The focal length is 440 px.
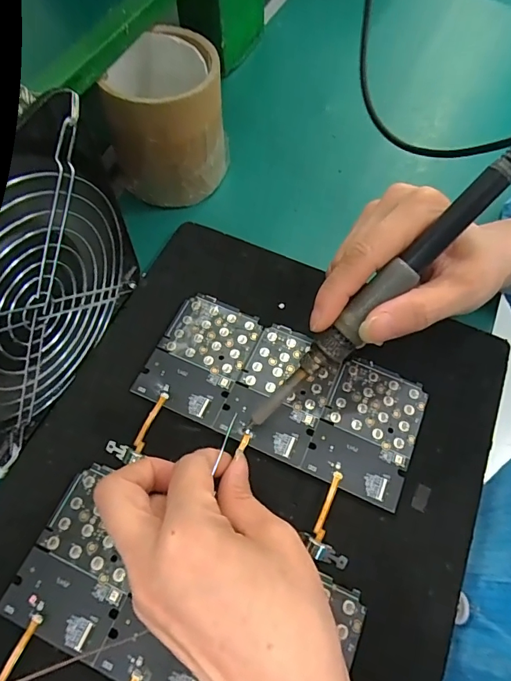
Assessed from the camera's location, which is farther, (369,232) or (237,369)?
(237,369)

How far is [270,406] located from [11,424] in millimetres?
142

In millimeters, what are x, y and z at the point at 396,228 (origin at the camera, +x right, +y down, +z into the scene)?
(67, -53, 208)

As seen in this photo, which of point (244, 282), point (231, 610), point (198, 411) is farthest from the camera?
point (244, 282)

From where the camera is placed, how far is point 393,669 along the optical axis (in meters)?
0.207

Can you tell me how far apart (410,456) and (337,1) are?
1.570 ft

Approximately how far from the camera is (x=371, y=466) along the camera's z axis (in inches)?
9.80

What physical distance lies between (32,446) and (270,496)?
5.56 inches

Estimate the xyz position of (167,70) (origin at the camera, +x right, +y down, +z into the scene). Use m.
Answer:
(-0.066, -0.202, 0.325)

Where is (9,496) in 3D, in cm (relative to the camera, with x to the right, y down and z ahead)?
(-13.7, 8.6, 24.1)

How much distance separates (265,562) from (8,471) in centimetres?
16.4

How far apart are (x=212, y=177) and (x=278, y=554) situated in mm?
274

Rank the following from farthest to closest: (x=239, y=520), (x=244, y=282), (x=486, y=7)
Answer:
(x=486, y=7) → (x=244, y=282) → (x=239, y=520)

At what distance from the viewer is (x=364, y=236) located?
21.7 centimetres

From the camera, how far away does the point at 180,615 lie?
16.2 centimetres

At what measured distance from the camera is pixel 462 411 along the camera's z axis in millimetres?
270

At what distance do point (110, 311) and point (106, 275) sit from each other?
0.027 metres

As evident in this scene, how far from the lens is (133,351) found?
27.8 centimetres

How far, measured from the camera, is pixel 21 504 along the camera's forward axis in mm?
237

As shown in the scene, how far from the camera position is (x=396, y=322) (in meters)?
0.206

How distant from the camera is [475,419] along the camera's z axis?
267 millimetres

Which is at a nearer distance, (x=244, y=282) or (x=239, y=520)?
(x=239, y=520)
